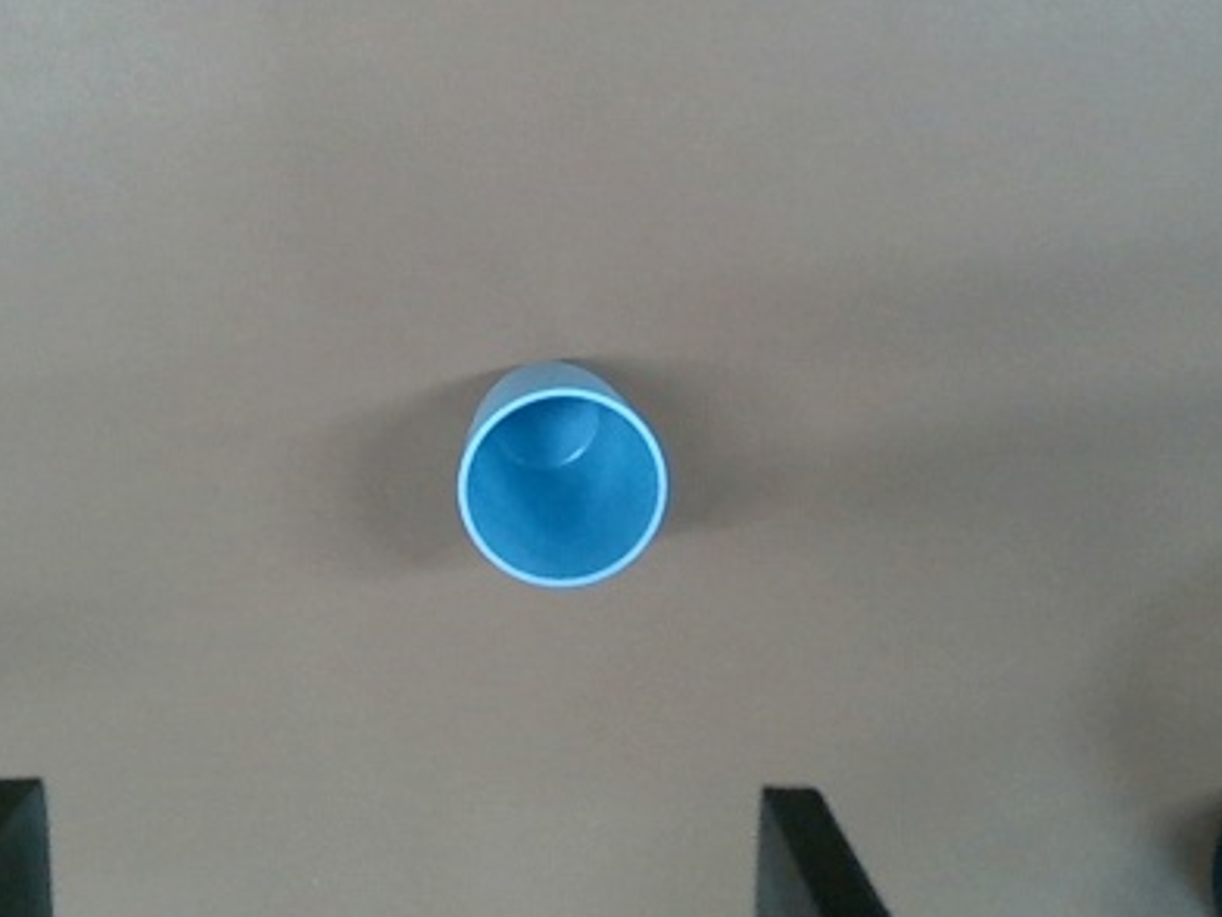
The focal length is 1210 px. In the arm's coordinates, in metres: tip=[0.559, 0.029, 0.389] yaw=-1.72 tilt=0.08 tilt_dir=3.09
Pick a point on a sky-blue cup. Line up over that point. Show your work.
Sky-blue cup: at (565, 466)
Going straight down, the gripper lands at: (454, 339)
Error right in the picture ≈ 0.049 m
Error up in the picture ≈ -0.058 m
Picture right, in the arm's axes = (cos(yaw), sin(yaw)) = (cos(-1.72), sin(-1.72)) = (-0.149, -0.989)
Picture up, in the arm's axes = (-sin(yaw), cos(yaw)) = (0.989, -0.149)
Move = error right × picture right + error up × picture up = 0.049 × (-0.149, -0.989) + (-0.058) × (0.989, -0.149) = (-0.065, -0.040) m
Goal = tip + move = (0.559, 0.029) + (-0.065, -0.040) = (0.494, -0.011) m
Distance to move = √((-0.065)² + (-0.040)²) = 0.076 m
Lined up before moving (within 0.02 m)? 0.076 ≥ 0.02, so no
